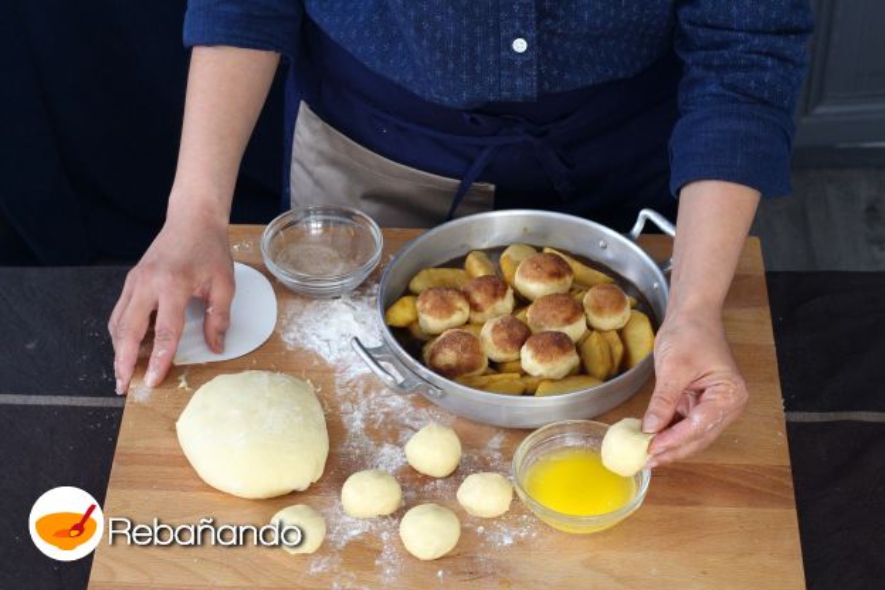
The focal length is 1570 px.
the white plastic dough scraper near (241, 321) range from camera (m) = 1.49
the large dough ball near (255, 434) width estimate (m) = 0.13
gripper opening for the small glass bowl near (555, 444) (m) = 0.11
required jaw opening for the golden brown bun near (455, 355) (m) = 0.06
